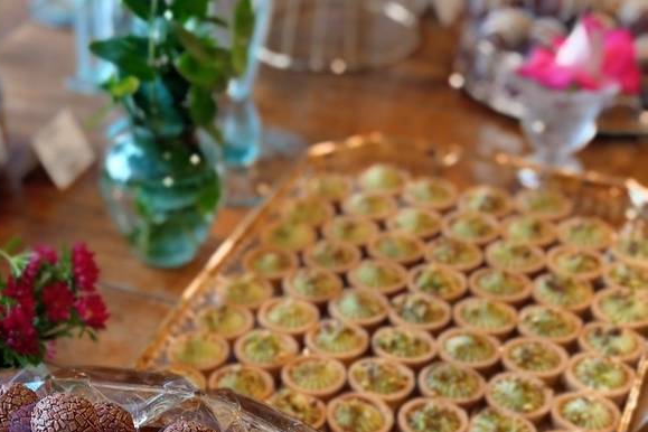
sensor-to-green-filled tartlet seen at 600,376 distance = 0.933 meters
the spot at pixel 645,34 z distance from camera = 1.246 meters
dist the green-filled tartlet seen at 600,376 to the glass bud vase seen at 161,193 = 0.274 meters
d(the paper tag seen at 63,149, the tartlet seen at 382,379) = 0.326 meters
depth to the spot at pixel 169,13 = 0.970 meters
